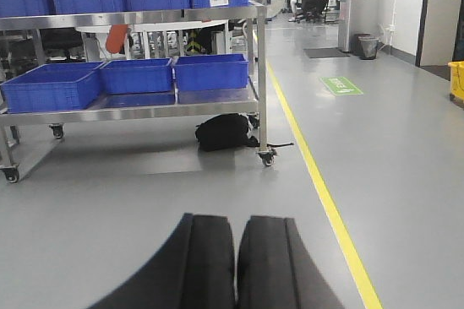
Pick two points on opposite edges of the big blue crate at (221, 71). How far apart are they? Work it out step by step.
True span ≈ 43.8 cm
Edge pixels: (175, 74), (248, 70)
Span in the image = √((248 − 175)² + (74 − 70)²) = 73 px
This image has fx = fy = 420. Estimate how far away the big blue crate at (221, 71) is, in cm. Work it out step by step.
Depth = focal length × true span ÷ span in the image = 420 × 43.8 ÷ 73 = 252.0 cm
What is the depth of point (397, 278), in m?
1.462
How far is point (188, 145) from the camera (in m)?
2.660
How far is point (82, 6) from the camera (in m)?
2.058
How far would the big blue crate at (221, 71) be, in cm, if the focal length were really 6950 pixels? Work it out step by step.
Depth = focal length × true span ÷ span in the image = 6950 × 43.8 ÷ 73 = 4170.0 cm
